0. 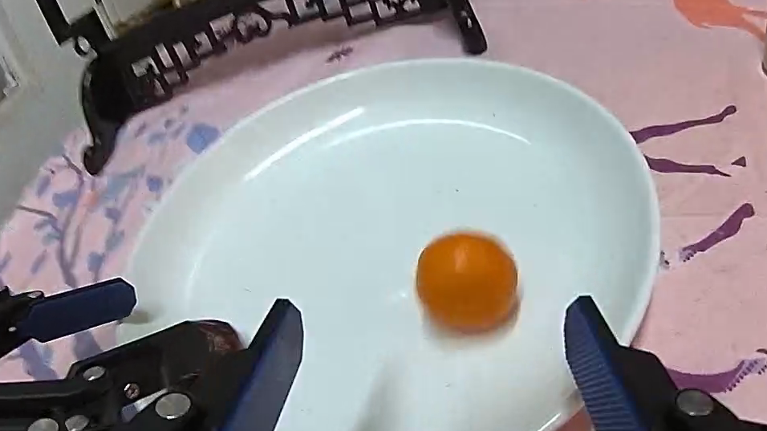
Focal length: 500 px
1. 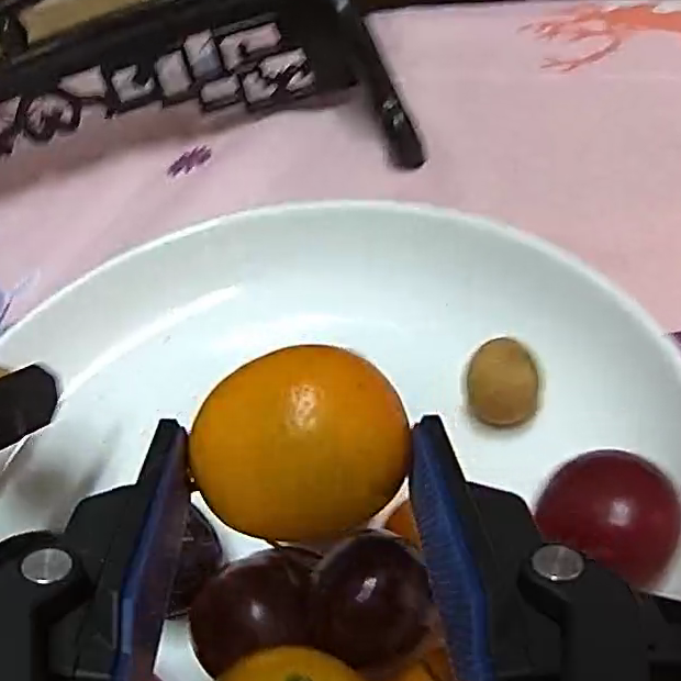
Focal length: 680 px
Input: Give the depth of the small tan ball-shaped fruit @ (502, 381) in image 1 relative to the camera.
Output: 18.8 centimeters
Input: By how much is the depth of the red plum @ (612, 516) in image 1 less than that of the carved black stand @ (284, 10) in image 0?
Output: 28.4 centimeters
